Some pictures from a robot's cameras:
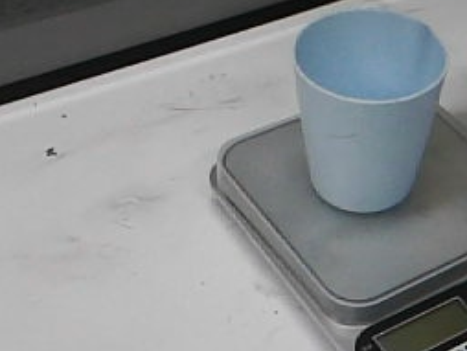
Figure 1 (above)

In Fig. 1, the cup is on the right.
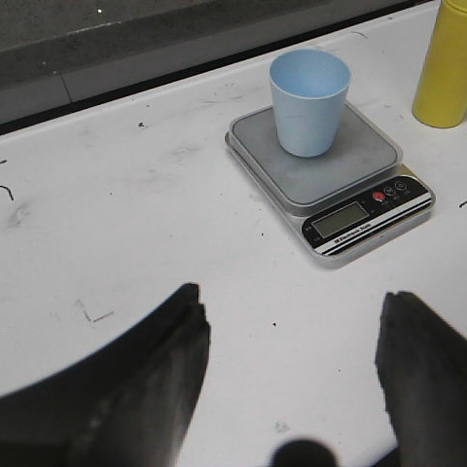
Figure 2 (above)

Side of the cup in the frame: right.
